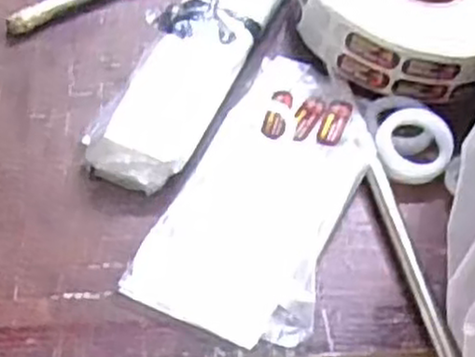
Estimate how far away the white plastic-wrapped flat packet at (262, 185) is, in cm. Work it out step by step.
Edges: (344, 88), (200, 328)
Real size ≈ 21.2 cm
Apparent size = √((344 − 200)² + (328 − 88)²) = 280 px
Focal length ≈ 750 px
Distance = focal length × real size / apparent size = 750 × 21.2 / 280 = 56.8 cm
